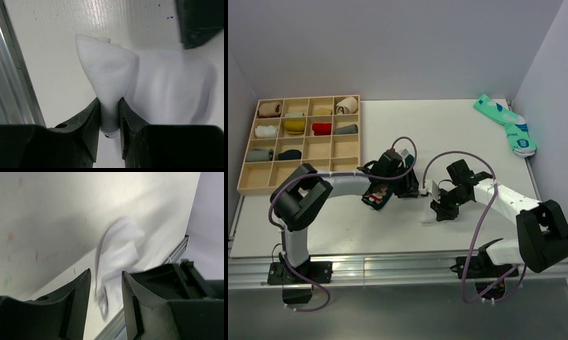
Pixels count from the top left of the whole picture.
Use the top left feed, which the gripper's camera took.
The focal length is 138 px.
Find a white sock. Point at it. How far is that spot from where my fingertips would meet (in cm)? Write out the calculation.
Where the fingertips would meet: at (109, 100), depth ≈ 14.9 cm
White sock: at (168, 87), depth ≈ 15.4 cm
Ahead = object depth − fingertip depth = 15.4 − 14.9 = 0.5 cm
Right of the fingertips ≈ 6.5 cm
Down from the fingertips ≈ -1.4 cm
Straight-line distance = √(ahead² + right² + down²) = √(0.5² + 6.5² + (-1.4)²) = 6.7 cm
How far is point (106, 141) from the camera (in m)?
0.189
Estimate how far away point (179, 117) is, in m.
0.160
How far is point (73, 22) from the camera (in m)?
0.153
